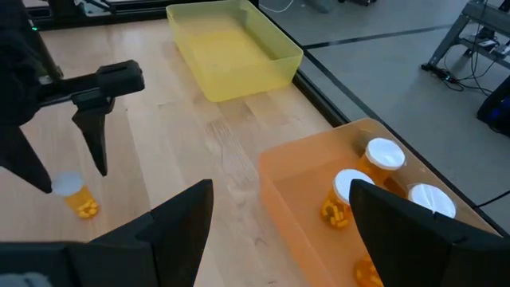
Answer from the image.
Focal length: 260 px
* **the bottle seen at (335, 210) along-axis offset from the gripper tips:** 6.7 inches.
* **gripper advance to level with the round white cap seen at (425, 195):** 5.5 inches.
* **required lateral move for the round white cap seen at (425, 195):** Right.
* **the bottle seen at (335, 210) alignment move from the gripper's centerline:** Right: 3.4 inches / down: 5.1 inches.
